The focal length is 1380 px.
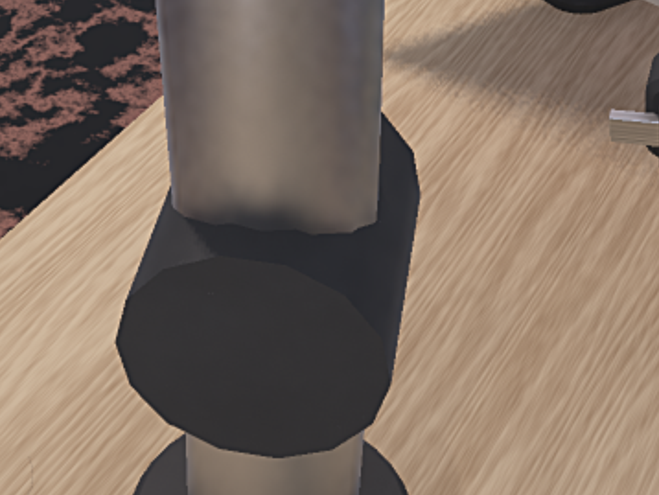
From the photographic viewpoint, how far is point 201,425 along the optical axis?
0.484 metres

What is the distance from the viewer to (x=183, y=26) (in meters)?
0.404

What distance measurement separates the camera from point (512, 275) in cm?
76.3

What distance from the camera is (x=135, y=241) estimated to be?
0.770 m

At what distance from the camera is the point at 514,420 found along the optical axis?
68.3cm

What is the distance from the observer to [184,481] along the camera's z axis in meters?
0.601

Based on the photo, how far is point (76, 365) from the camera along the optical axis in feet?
2.286
